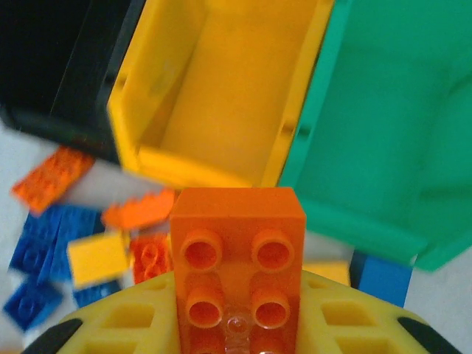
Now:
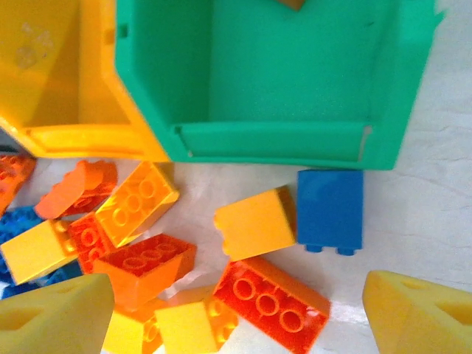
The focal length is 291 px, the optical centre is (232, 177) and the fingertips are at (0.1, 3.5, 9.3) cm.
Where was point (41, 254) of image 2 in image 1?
[107, 261]
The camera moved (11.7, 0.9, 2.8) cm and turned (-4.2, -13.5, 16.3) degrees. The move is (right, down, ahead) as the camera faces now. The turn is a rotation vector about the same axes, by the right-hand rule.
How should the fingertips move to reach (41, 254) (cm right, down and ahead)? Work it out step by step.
Match in image 1: (107, 261)
Lens distortion: small
With the camera's turn undone = (107, 261) rotated by (4.2, 13.5, -16.3) degrees = (206, 254)
Shift in x = 206 - 41 = 165 px
Pixels from centre = 206 - 232 = -26 px
Depth = (focal length * move right - pixels from centre * move ahead) / shift = (291 * 11.7 - (-26) * 2.8) / 165 = (3404.7 - (-72.8)) / 165 = 3477.5 / 165 = 21.1 cm
Right of the camera ≈ -14.1 cm
Down from the camera ≈ 5.6 cm
Offset = (right, down, depth) - fingertips = (-14.1, 5.6, 21.1) - (0.1, 3.5, 9.3) = (-14.2, 2.1, 11.8) cm
Between the fingers? no
